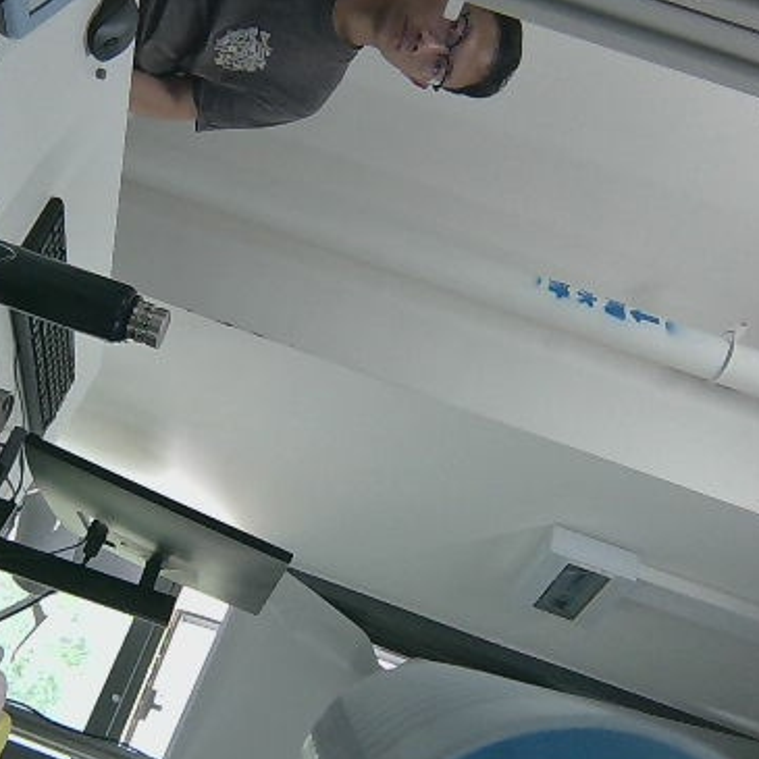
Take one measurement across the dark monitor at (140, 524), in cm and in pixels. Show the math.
True span ≈ 31.6 cm
Edge pixels: (32, 475), (274, 586)
Span in pixels = √((274 − 32)² + (586 − 475)²) = 266 px
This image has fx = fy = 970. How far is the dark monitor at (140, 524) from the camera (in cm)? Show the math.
Distance = focal length × true span ÷ span in pixels = 970 × 31.6 ÷ 266 = 115.2 cm
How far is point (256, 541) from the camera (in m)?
1.019
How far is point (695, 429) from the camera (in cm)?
248.7
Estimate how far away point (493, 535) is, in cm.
271.7
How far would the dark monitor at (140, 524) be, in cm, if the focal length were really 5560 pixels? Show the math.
Distance = focal length × true span ÷ span in pixels = 5560 × 31.6 ÷ 266 = 660.5 cm
